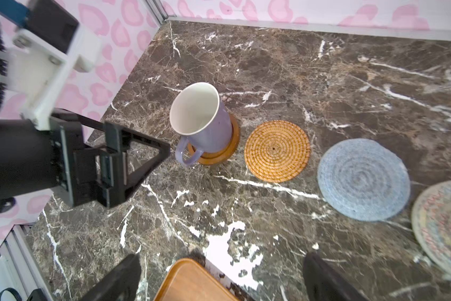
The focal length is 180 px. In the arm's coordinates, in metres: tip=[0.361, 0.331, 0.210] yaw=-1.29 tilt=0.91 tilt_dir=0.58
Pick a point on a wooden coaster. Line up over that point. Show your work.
Wooden coaster: at (234, 139)
Going straight down, the gripper lands at: (266, 246)
Offset right in the image: about -0.038 m
Offset up in the image: about 0.169 m
Image right, in the arm's axes = (cos(yaw), sin(yaw)) = (cos(-1.29), sin(-1.29)) = (0.277, -0.961)
Image up, in the arm's axes = (-sin(yaw), cos(yaw)) = (0.961, 0.277)
Move = offset right * image right + offset up * image up = -0.038 * (0.277, -0.961) + 0.169 * (0.961, 0.277) = (0.152, 0.083) m
Target = tip + move = (0.361, 0.331) + (0.152, 0.083) = (0.513, 0.414) m
Length of the move = sqrt(0.152^2 + 0.083^2) = 0.173 m
Already lined up (within 0.02 m)? 0.173 >= 0.02, so no
